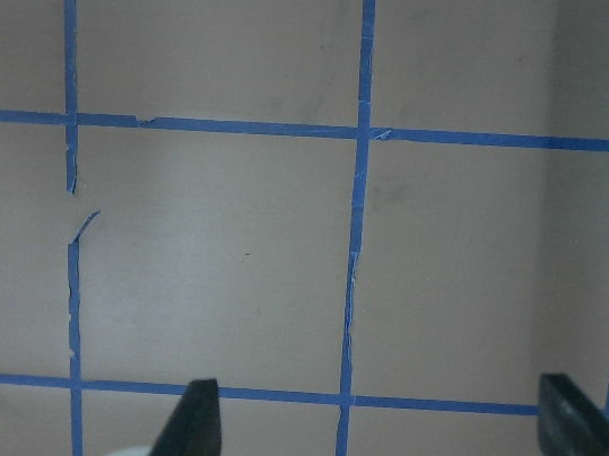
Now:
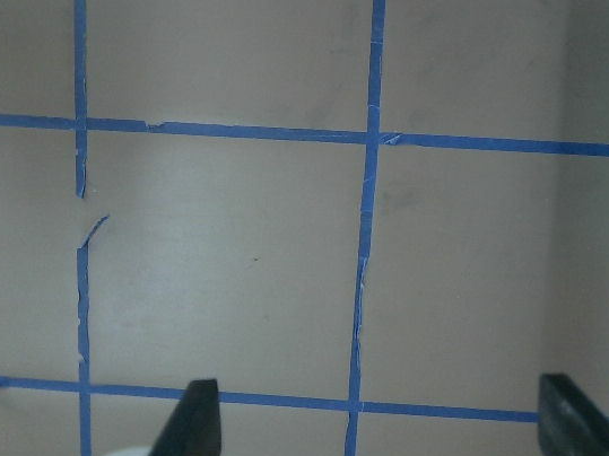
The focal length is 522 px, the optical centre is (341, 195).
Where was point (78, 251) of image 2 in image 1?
[69, 246]
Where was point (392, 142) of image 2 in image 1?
[383, 137]
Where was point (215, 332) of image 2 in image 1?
[206, 327]
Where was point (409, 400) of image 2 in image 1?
[400, 393]
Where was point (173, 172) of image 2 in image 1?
[164, 167]
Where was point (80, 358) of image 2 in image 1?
[71, 354]
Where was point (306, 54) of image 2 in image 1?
[297, 50]
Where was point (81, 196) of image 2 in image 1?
[72, 192]
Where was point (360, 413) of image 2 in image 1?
[352, 407]
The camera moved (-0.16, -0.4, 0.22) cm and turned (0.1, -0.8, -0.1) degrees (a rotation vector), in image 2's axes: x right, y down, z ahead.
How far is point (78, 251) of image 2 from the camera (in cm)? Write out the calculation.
Match in image 1: (69, 246)
Lens distortion: small
Without the rotation = (69, 246) rotated by (-0.1, 0.8, 0.1) degrees = (78, 246)
Disparity in y = 246 - 251 = -5 px, too small to triangulate
Depth by eye ≈ 45.6 cm
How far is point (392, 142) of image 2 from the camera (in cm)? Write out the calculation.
Match in image 1: (383, 137)
Lens distortion: small
Without the rotation = (383, 137) rotated by (-0.1, 0.8, 0.1) degrees = (390, 138)
Disparity in y = 138 - 142 = -4 px, too small to triangulate
Depth by eye ≈ 43.4 cm
